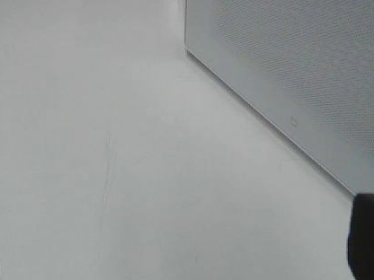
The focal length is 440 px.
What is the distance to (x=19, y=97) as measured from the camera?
0.492 m

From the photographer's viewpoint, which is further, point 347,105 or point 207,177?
point 207,177

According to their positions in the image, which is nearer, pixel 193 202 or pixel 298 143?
pixel 193 202

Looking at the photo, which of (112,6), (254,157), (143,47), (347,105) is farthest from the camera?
(112,6)

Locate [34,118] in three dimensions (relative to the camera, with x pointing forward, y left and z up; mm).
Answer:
(473, 164, 24)

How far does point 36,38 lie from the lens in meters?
0.556

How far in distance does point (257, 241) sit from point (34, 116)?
266mm

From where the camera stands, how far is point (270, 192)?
418mm

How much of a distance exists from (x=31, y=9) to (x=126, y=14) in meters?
0.130

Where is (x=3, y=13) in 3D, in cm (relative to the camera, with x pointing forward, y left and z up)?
(59.0, 24.7, 17.0)

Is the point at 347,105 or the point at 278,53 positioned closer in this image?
the point at 347,105

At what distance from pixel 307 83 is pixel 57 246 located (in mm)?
259

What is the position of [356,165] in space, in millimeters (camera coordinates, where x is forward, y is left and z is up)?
(393, -147, -22)

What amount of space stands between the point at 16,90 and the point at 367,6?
0.372 m

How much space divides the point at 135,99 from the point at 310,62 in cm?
19.9

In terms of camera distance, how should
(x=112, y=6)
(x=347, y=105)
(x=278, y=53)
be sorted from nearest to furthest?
(x=347, y=105) → (x=278, y=53) → (x=112, y=6)

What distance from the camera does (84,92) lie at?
1.633ft

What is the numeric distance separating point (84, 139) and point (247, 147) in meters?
0.168

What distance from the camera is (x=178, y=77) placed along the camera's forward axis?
51.4 centimetres

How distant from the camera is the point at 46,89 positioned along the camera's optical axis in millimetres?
500

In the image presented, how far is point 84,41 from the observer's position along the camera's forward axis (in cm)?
55.4

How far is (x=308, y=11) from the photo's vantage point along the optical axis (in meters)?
0.355

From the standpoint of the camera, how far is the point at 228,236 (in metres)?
0.390
